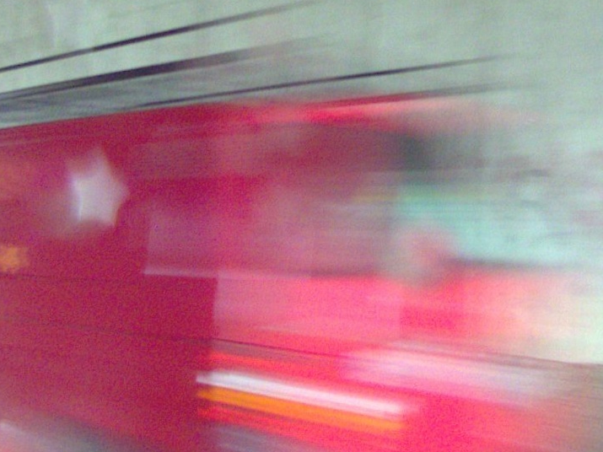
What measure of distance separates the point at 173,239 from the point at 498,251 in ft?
4.05

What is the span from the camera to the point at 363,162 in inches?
96.3

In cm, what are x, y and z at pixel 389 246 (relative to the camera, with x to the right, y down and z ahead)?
(24, 5, 231)

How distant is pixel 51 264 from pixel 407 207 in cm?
162

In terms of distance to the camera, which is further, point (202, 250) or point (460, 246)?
point (202, 250)

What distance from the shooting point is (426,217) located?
7.48 ft

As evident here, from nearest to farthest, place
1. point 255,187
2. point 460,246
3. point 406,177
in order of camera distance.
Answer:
point 460,246
point 406,177
point 255,187

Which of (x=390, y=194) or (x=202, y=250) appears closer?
(x=390, y=194)

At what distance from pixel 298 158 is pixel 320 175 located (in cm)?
10

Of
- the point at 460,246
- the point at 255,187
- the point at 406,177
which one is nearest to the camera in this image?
the point at 460,246

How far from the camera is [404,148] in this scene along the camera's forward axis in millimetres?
2384

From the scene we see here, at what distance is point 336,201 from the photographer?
2.47m

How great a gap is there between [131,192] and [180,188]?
0.88 feet

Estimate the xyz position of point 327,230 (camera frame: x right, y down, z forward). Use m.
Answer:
(0.08, 0.01, 2.46)

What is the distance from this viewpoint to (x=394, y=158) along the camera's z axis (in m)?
2.39

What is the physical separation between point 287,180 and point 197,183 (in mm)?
401

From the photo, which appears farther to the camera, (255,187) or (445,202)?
(255,187)

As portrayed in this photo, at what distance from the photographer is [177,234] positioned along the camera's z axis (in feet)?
9.44

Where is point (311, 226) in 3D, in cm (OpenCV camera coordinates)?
(3, 0, 249)

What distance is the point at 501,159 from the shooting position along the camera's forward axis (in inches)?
85.9

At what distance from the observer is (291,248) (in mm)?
2524

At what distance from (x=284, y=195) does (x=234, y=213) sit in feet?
0.64

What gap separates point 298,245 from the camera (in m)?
2.51
